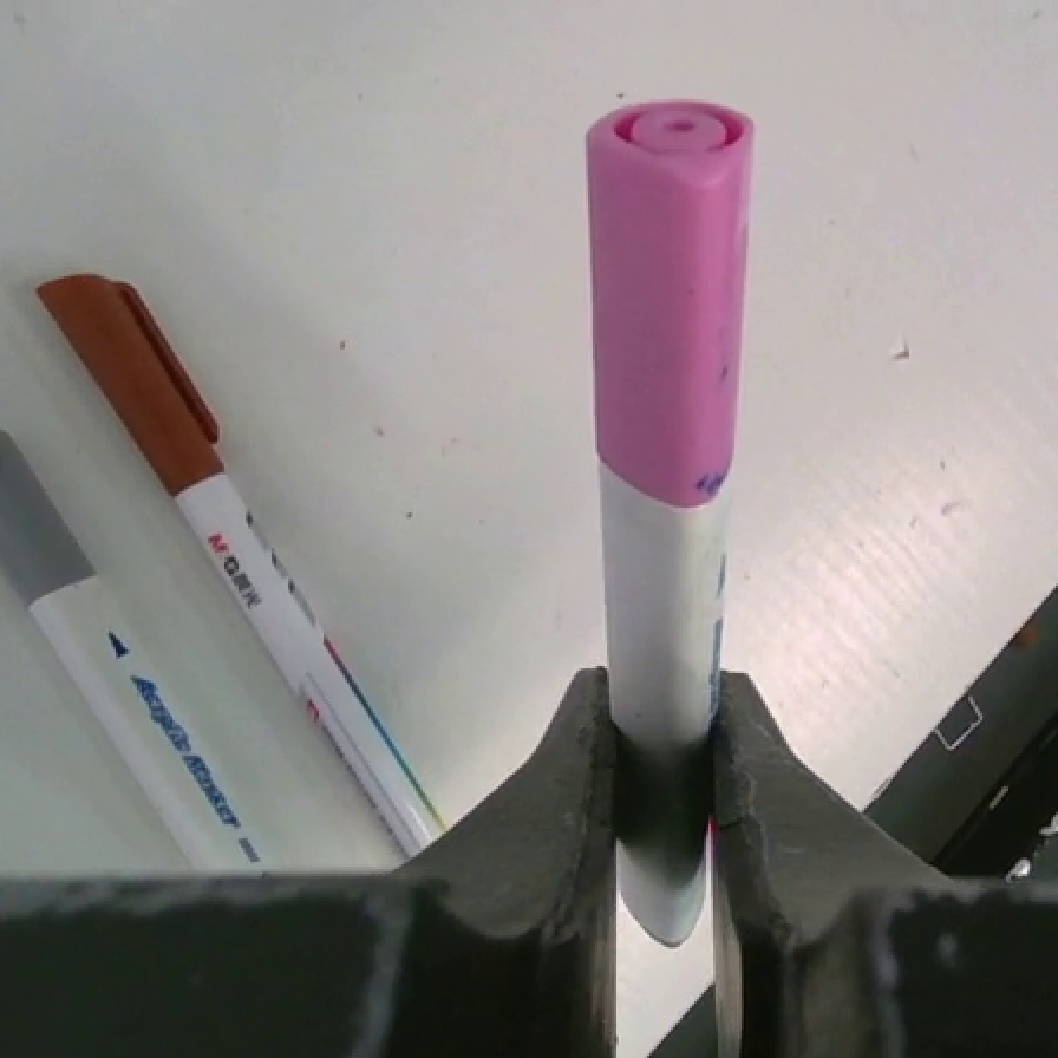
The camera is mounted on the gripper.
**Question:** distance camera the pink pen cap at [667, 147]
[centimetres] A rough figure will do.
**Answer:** 7 centimetres

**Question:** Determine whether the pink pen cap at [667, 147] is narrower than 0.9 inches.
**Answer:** yes

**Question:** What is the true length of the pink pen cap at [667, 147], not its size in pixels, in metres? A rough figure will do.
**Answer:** 0.03 metres

